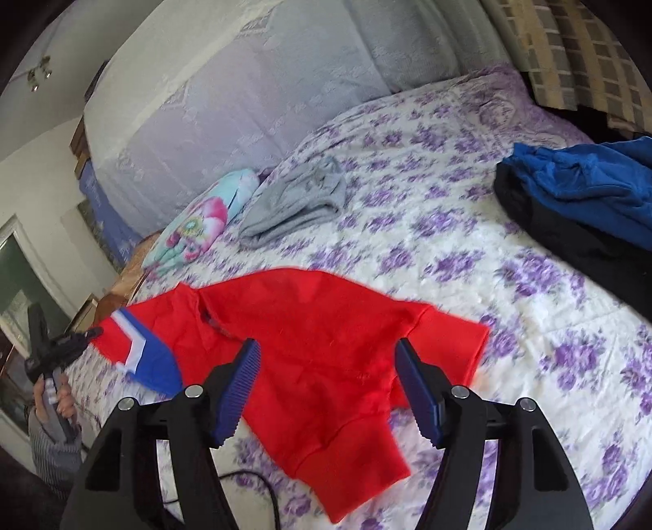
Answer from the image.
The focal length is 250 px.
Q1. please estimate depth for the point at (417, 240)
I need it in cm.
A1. 30.2 cm

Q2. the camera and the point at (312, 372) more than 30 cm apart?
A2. No

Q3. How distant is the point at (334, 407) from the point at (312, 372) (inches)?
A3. 1.7 in

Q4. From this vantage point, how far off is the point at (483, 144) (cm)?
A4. 42.0 cm

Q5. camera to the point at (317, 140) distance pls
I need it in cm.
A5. 71.3 cm

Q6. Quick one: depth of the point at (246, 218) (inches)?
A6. 21.8 in

